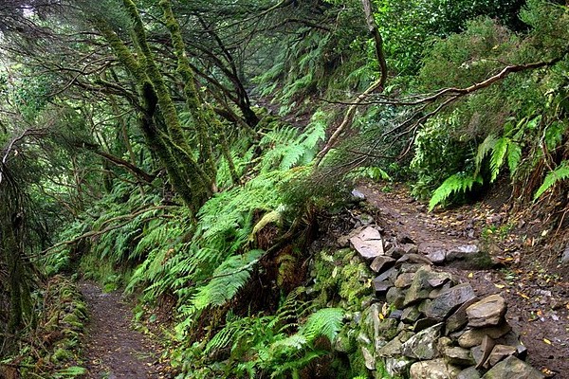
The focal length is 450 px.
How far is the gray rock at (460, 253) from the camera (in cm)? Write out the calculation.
Edge pixels: (445, 256), (479, 248)
Physical span ≈ 31.2 cm
Span in pixels = sqrt((479 - 445)^2 + (256 - 248)^2) = 35 px
Distance = focal length * physical span / span in pixels = 450 * 31.2 / 35 = 401.1 cm
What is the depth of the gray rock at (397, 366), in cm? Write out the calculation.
Edge pixels: (385, 362), (413, 362)
Physical span ≈ 20.9 cm
Span in pixels = 413 - 385 = 28 px
Distance = focal length * physical span / span in pixels = 450 * 20.9 / 28 = 335.9 cm
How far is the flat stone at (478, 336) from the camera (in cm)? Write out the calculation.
Edge pixels: (457, 342), (509, 325)
Physical span ≈ 34.2 cm
Span in pixels = sqrt((509 - 457)^2 + (342 - 325)^2) = 55 px
Distance = focal length * physical span / span in pixels = 450 * 34.2 / 55 = 279.8 cm
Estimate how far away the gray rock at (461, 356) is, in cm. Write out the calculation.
Edge pixels: (444, 356), (472, 357)
Physical span ≈ 18.0 cm
Span in pixels = sqrt((472 - 444)^2 + (357 - 356)^2) = 28 px
Distance = focal length * physical span / span in pixels = 450 * 18.0 / 28 = 289.3 cm
